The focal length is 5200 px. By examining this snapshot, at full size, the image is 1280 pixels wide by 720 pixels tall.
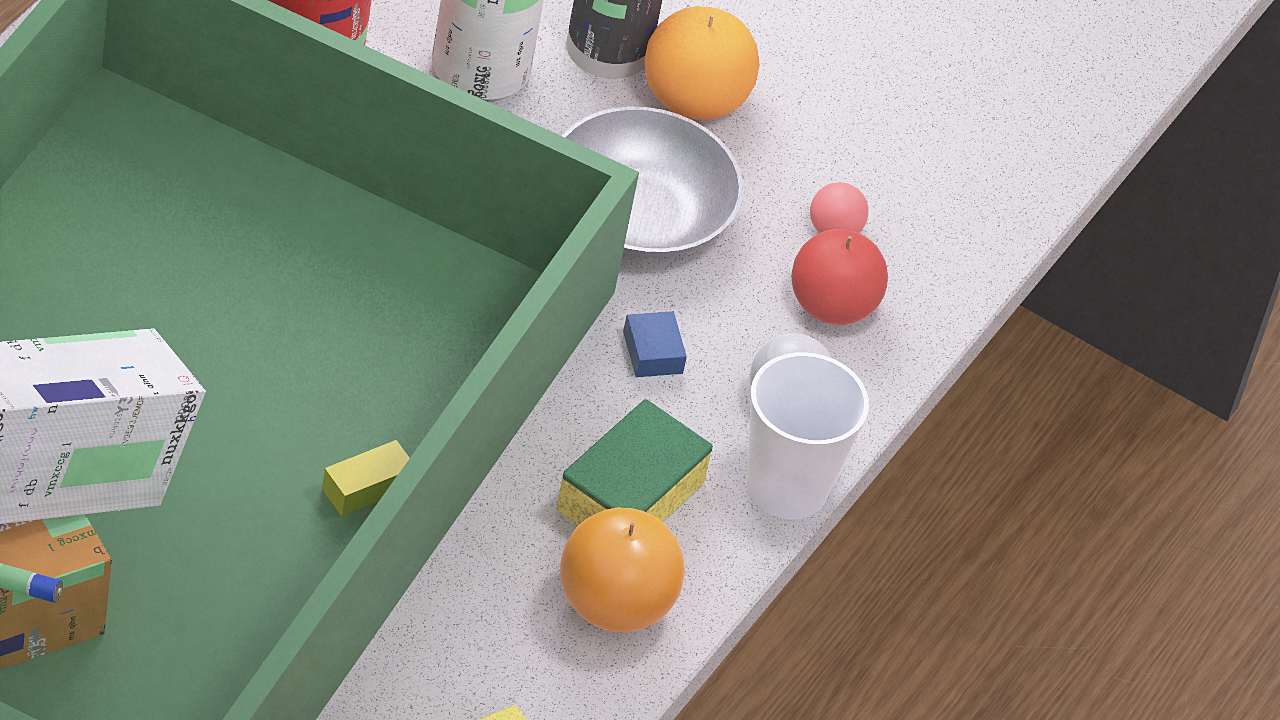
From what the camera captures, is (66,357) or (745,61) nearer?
(66,357)

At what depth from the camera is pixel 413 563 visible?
3.267 m

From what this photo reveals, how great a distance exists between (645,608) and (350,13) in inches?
19.70

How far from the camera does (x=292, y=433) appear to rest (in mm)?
3347

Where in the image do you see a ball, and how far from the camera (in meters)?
(839,208), 3.498 meters

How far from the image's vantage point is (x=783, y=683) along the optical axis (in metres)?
4.207

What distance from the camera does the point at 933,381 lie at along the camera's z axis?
3.457m

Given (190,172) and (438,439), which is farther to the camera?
(190,172)

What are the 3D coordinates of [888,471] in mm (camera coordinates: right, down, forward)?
(209, 94, 4368)

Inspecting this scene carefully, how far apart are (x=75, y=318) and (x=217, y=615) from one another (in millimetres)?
256

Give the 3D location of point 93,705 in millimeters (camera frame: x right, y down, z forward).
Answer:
(-335, 212, 3186)

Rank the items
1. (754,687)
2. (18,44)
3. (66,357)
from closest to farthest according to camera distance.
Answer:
(66,357) → (18,44) → (754,687)

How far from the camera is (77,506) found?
3.169 m

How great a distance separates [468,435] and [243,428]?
0.173 meters

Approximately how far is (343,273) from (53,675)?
1.273 feet

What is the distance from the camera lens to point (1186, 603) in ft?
14.172

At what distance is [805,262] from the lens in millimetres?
3446

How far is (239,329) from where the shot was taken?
3398 millimetres

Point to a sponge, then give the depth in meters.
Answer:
(636, 467), 3.322 meters
